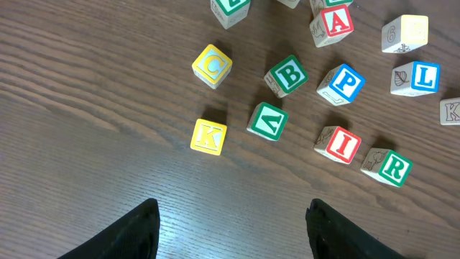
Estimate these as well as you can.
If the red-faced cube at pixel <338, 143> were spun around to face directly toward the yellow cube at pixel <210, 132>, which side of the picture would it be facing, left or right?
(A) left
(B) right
(A)

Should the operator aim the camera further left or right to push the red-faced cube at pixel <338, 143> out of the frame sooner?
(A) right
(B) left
(B)

